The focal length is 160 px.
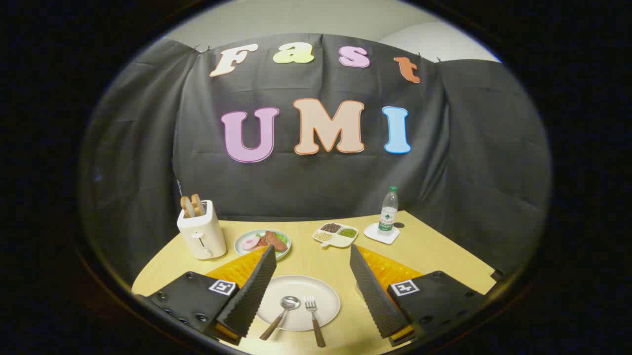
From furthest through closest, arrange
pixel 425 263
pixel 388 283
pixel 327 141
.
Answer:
pixel 327 141 > pixel 425 263 > pixel 388 283

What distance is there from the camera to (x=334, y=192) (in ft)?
2.692

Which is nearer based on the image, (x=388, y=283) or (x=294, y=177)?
(x=388, y=283)

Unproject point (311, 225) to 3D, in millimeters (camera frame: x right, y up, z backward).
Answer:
(-37, -217, -711)

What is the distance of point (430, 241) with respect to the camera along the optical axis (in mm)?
515

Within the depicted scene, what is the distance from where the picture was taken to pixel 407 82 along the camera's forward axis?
73.2 cm

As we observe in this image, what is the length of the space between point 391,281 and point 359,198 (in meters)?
0.785

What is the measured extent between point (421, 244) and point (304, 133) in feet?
2.516

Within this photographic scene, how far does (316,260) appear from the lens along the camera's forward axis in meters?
0.463

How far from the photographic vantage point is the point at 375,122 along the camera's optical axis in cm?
77.1

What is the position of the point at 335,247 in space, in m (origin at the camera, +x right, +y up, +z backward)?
(0.054, -0.262, -0.540)

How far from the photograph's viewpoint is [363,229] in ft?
2.198

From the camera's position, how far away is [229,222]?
684mm

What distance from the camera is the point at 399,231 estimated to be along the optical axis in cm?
63.2

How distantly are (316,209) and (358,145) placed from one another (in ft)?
1.428

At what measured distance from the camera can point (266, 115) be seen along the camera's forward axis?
69.8 cm

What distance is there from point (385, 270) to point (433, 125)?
1.091 m

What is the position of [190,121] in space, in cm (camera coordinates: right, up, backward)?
(-73.4, 40.7, -62.6)

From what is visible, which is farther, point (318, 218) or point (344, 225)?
point (318, 218)

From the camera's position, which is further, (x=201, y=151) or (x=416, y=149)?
(x=416, y=149)

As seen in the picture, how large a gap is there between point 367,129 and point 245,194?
74.0 cm

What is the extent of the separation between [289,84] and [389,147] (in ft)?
2.177

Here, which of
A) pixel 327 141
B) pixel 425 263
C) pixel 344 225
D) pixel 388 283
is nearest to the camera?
pixel 388 283
